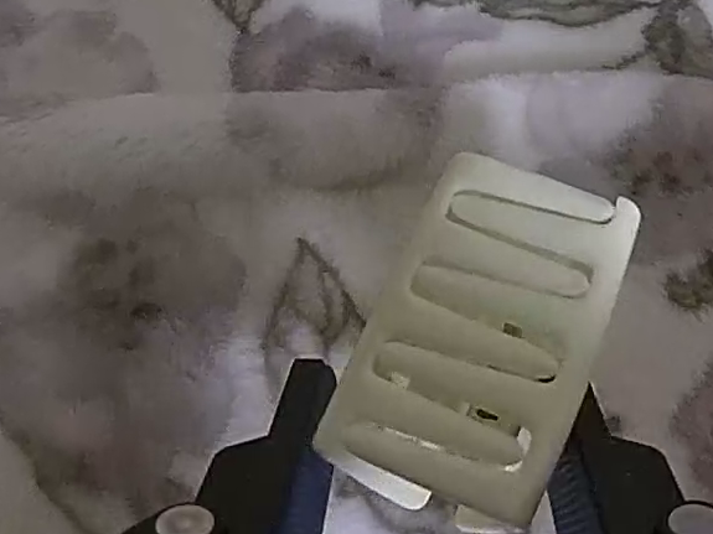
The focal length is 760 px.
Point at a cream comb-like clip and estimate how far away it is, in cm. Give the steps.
Position in the image: (464, 384)
Edge pixels: (410, 507), (552, 180)
Size in pixels = √((552 - 410)² + (507 - 180)²) = 357 px
Real size ≈ 5.0 cm
Depth = focal length · real size / size in pixels = 760 · 5.0 / 357 = 10.6 cm
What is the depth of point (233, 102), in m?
0.163
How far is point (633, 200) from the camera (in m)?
0.175
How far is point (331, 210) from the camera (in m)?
0.165
